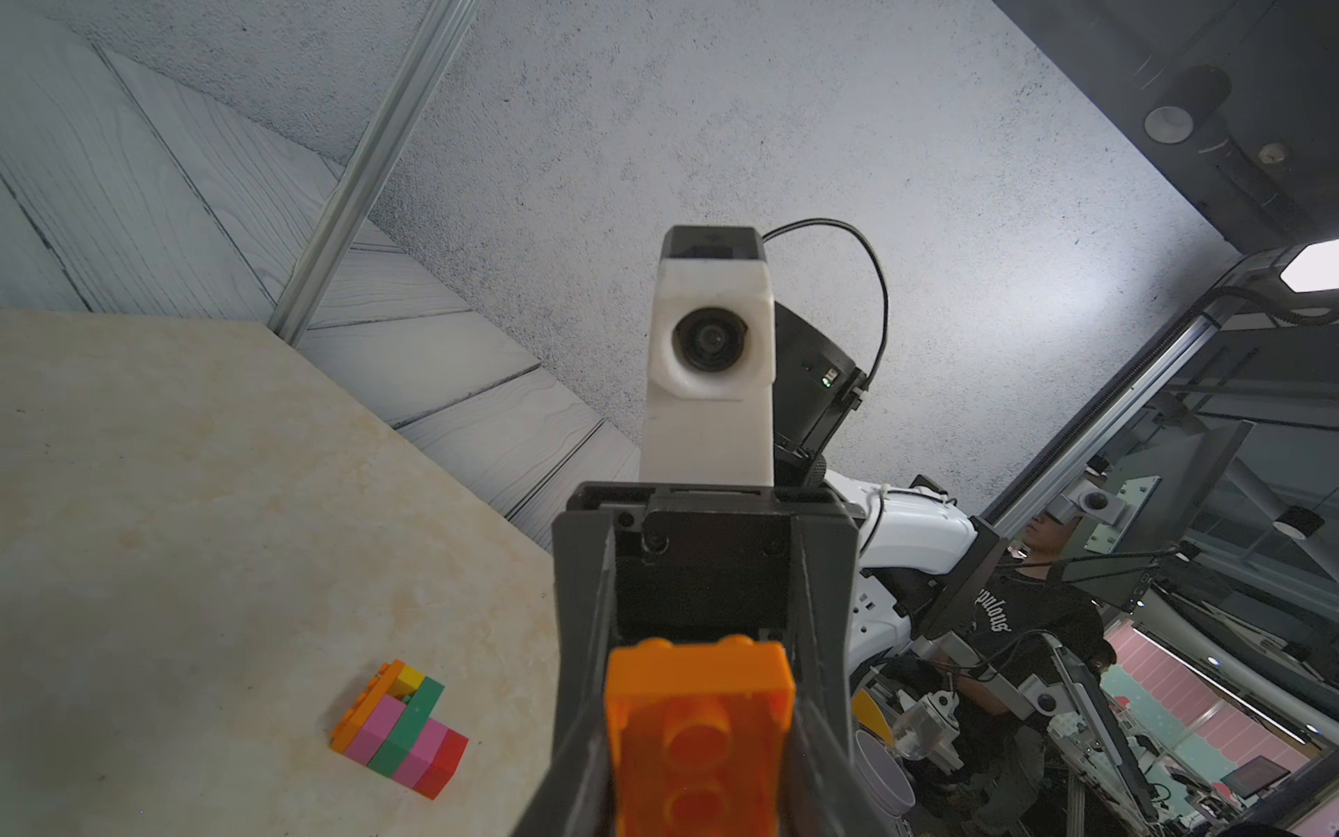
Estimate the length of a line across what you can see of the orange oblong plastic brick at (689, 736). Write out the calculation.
Physical size ≈ 2.9 cm
Edge pixels: (609, 736), (785, 736)
Size in the image = 785 − 609 = 176 px
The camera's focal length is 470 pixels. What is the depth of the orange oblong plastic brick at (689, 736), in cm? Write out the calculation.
Depth = focal length × physical size ÷ size in the image = 470 × 2.9 ÷ 176 = 7.7 cm
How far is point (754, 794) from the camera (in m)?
0.079
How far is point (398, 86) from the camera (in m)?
0.653
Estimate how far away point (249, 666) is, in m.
0.355
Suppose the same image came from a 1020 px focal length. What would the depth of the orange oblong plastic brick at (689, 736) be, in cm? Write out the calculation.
Depth = focal length × physical size ÷ size in the image = 1020 × 2.9 ÷ 176 = 16.8 cm
